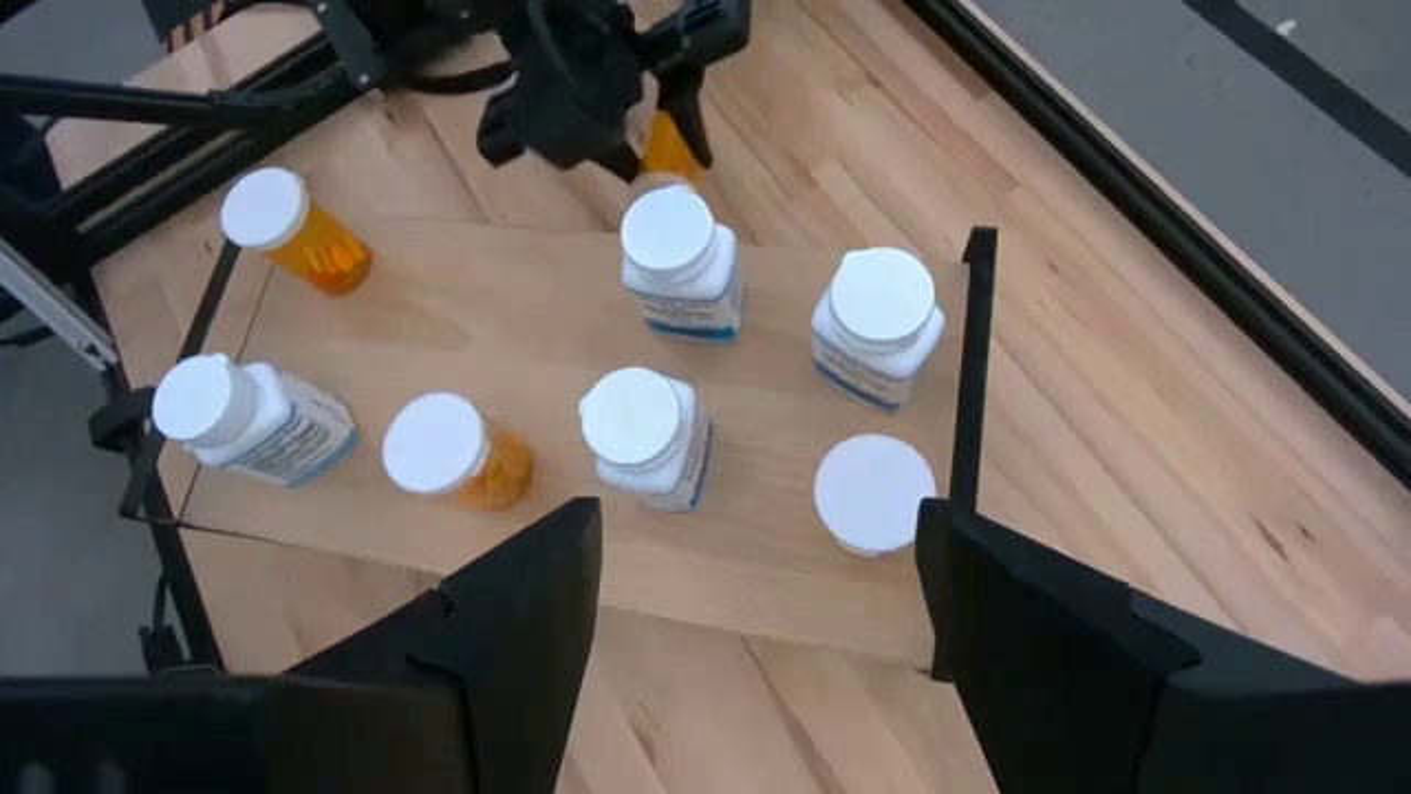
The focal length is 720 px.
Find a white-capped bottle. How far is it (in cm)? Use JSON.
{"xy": [261, 426], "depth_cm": 32.7}
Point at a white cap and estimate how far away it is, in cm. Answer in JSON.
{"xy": [874, 481], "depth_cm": 27.2}
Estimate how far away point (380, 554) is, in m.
0.365
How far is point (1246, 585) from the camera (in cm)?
42.8
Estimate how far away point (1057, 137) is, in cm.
52.8
